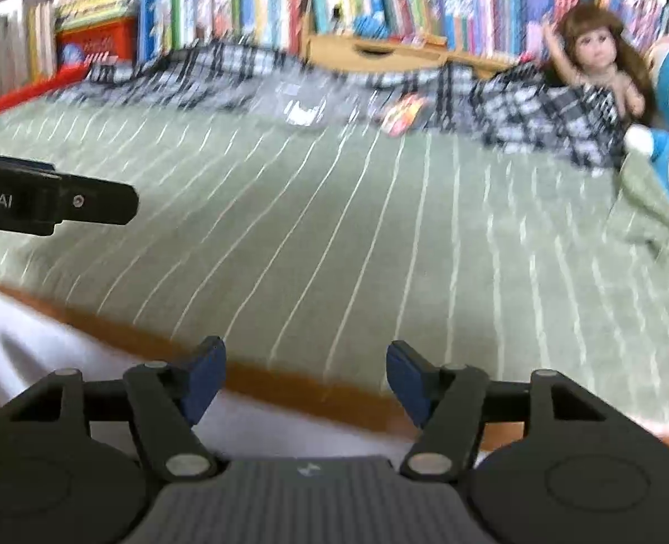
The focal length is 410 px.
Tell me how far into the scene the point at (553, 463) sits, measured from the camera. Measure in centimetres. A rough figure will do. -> Depth: 5cm.
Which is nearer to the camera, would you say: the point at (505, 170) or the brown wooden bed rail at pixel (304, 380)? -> The brown wooden bed rail at pixel (304, 380) is nearer the lens.
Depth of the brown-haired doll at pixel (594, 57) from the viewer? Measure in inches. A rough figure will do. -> Its depth is about 18in.
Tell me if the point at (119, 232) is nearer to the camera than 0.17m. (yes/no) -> No
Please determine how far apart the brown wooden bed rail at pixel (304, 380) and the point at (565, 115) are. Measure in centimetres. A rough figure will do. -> Just about 56cm.
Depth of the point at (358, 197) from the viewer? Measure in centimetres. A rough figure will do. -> Approximately 35cm.
